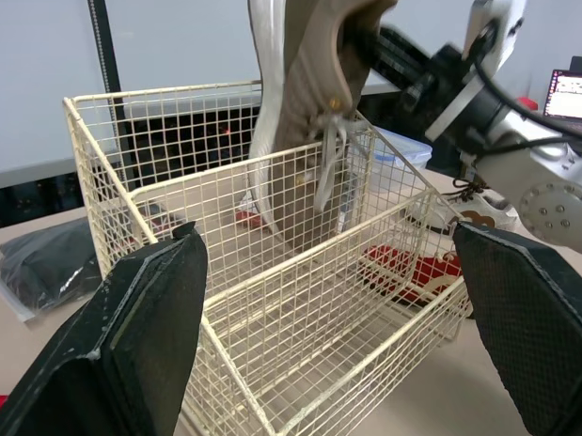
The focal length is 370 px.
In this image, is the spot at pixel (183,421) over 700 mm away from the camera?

No

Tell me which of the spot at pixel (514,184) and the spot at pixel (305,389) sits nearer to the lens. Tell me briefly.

The spot at pixel (514,184) is the nearer one.

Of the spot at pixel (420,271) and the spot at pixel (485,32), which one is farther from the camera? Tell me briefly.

Looks like the spot at pixel (420,271).

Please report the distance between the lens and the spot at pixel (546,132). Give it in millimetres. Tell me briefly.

That's 245 mm.

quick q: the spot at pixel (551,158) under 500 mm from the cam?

Yes

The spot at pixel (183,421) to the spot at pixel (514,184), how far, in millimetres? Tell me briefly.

Around 300 mm.

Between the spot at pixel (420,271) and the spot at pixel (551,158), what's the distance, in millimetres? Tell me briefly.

Estimated: 200 mm.

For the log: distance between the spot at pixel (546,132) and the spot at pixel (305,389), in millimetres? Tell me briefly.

Roughly 263 mm.

